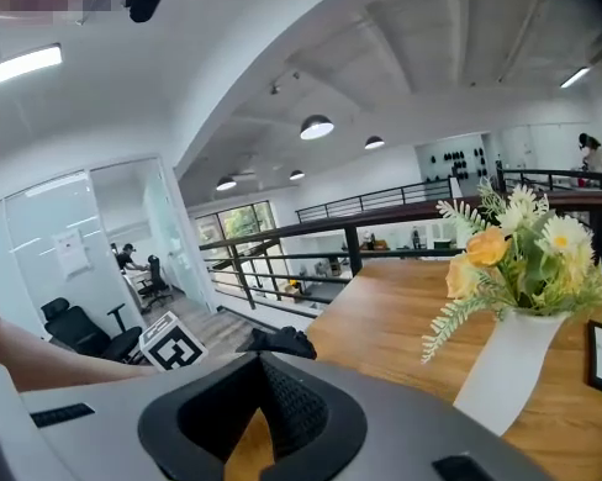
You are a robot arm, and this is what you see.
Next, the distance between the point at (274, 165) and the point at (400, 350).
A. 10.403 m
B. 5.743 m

B

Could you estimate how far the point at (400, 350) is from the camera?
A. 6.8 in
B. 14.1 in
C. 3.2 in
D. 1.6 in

B

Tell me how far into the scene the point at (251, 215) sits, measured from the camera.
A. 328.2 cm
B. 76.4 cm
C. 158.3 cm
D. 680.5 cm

D

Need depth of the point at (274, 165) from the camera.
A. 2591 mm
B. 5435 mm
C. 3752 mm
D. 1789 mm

B

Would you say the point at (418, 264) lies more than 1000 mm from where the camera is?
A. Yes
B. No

B

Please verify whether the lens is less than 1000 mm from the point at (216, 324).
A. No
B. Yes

A

